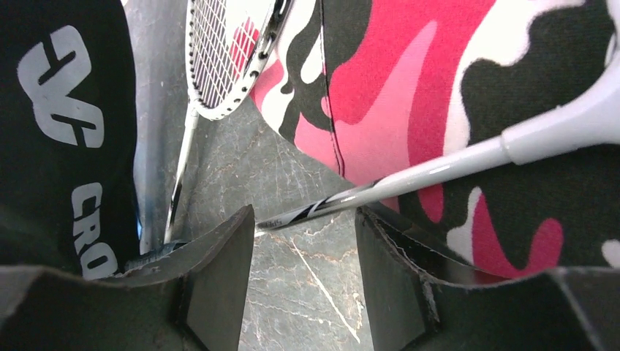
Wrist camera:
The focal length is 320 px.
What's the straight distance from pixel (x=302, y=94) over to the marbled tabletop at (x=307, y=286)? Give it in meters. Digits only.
0.112
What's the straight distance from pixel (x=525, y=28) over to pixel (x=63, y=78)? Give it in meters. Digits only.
0.352
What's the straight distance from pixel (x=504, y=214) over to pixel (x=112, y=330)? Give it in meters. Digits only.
0.084
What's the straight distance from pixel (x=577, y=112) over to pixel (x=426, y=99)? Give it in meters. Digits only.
0.036
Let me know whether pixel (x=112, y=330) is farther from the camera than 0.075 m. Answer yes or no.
No.
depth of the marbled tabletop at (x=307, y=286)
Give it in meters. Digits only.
0.188
